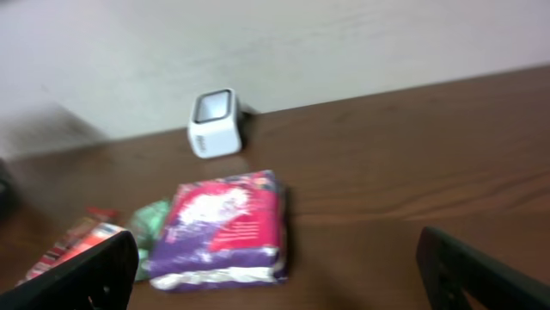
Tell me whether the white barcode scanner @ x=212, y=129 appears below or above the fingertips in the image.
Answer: In the image, the white barcode scanner @ x=212, y=129 is above the fingertips.
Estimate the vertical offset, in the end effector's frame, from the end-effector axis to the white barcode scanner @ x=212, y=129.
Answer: Move 91 mm down.
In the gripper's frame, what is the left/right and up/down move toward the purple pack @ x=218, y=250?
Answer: It's 49 mm left and 110 mm down in the gripper's frame.
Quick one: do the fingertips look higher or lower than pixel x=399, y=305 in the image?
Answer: In the image, the fingertips appear higher than pixel x=399, y=305.
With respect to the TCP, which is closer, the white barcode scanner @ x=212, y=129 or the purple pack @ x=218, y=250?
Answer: My pick is the purple pack.
